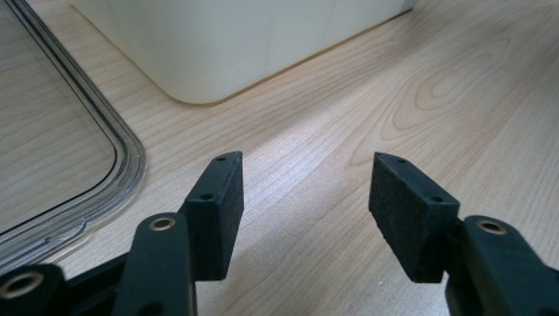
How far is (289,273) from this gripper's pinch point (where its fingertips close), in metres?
0.04

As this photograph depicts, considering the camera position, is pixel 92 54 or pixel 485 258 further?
pixel 92 54

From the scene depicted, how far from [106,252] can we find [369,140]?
0.462 ft

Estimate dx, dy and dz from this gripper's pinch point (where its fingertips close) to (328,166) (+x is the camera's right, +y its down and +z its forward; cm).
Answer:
(1.6, -0.3, 3.7)

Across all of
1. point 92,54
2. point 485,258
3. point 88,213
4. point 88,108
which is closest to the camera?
point 485,258

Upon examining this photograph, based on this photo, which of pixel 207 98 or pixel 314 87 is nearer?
pixel 207 98

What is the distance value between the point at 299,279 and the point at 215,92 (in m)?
0.11

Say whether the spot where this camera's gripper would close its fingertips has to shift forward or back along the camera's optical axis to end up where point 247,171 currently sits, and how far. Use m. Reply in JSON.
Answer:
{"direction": "forward", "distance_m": 0.030}

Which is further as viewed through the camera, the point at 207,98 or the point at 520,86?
the point at 520,86

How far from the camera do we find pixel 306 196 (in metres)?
0.14

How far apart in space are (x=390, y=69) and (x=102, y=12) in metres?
0.20

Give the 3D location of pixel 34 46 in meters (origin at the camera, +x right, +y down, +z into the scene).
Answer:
(-0.160, -0.073, 0.186)

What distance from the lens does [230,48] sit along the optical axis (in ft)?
0.48

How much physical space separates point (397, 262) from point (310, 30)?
0.15 m

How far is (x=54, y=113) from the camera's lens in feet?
0.50

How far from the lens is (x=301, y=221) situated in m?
0.13

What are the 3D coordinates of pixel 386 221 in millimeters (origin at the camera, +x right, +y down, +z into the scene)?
(33, 20, 89)

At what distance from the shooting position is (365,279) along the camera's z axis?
0.12 metres

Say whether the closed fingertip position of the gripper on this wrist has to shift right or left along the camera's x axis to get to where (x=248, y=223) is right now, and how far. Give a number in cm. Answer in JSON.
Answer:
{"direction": "left", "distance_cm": 2.3}

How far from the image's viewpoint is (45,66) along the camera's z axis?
6.89 inches

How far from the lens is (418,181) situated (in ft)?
0.26

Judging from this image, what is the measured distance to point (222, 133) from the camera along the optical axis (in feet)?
0.52

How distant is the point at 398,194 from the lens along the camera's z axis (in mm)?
81

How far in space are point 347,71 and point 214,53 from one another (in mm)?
107

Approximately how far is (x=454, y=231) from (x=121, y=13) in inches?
6.86

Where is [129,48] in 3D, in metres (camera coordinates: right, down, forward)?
(-0.090, -0.066, 0.170)

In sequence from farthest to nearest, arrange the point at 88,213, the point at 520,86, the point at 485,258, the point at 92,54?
the point at 520,86 > the point at 92,54 > the point at 88,213 > the point at 485,258
